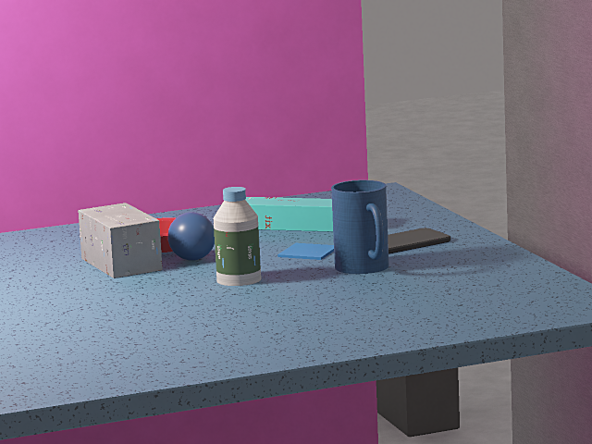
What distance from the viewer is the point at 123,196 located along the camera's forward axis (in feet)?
11.429

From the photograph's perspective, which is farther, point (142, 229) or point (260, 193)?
point (260, 193)

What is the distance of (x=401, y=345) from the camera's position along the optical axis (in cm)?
264.0

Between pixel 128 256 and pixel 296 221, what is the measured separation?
309 millimetres

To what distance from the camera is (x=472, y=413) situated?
4644 mm

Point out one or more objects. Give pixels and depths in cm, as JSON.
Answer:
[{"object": "box", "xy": [120, 240], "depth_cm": 298.6}, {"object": "tile", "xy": [307, 251], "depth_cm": 307.3}]

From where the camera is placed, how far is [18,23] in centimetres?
336.7

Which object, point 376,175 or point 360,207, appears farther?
point 376,175

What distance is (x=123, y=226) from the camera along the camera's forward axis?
2.984m

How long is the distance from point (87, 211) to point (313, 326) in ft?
1.589

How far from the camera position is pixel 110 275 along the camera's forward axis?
300.2 centimetres

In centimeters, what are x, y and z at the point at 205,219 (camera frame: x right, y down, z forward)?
(-12.4, -0.3, 305.0)

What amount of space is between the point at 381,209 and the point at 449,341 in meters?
0.352

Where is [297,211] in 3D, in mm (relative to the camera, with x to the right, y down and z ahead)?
(2, -15, 3193)

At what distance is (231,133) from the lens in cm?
352.3

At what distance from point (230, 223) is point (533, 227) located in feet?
2.397

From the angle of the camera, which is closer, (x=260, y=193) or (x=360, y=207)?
(x=360, y=207)

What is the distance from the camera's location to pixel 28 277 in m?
3.017
